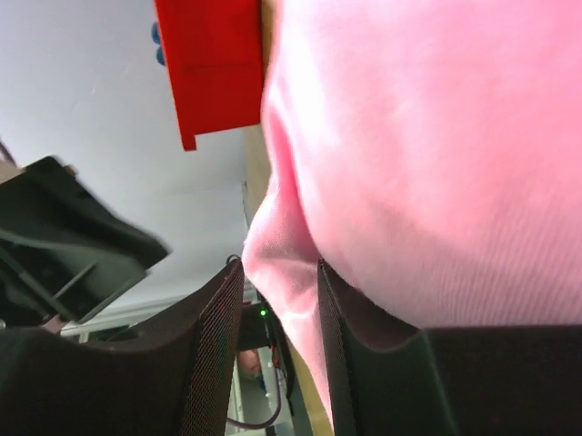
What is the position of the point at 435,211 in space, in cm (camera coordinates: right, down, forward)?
(3.4, -0.2, 8.6)

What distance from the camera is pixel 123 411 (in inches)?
2.06

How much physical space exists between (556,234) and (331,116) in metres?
0.072

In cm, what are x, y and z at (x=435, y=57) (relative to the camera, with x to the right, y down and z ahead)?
(3.3, -3.8, 8.2)

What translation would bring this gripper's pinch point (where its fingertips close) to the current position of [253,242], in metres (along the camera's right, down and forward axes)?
(-0.014, -0.008, 0.025)

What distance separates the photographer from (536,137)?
2.38 inches

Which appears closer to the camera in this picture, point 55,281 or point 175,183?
point 55,281

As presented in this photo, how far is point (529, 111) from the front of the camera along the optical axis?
0.200 ft

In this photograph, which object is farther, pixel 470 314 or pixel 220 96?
pixel 220 96

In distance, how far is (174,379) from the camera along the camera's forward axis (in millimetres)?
64

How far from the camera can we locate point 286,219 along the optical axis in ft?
0.513

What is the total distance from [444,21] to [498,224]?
47 mm

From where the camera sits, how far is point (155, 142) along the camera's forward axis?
0.612m

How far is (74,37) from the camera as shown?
48.9cm

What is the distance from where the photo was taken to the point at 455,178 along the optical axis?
79 mm

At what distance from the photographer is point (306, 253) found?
16.1cm

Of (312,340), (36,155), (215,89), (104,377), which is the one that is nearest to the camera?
(104,377)

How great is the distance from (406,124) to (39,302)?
0.811ft

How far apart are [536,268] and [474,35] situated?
47 millimetres

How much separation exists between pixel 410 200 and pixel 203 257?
29.89 inches

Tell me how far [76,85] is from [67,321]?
0.437 m

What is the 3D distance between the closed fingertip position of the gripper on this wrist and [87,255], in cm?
12.1

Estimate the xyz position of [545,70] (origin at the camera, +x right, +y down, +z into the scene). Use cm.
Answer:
(4.1, -2.4, 5.7)

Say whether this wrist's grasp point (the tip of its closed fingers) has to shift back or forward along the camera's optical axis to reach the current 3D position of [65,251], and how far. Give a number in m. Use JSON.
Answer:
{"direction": "forward", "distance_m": 0.054}

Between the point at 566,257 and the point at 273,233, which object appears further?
the point at 273,233

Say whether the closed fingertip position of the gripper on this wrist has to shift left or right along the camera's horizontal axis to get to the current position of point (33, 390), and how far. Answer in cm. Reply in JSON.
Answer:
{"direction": "left", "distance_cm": 2.0}

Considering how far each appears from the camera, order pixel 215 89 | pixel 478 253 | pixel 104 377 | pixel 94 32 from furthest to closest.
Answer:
pixel 94 32
pixel 215 89
pixel 478 253
pixel 104 377
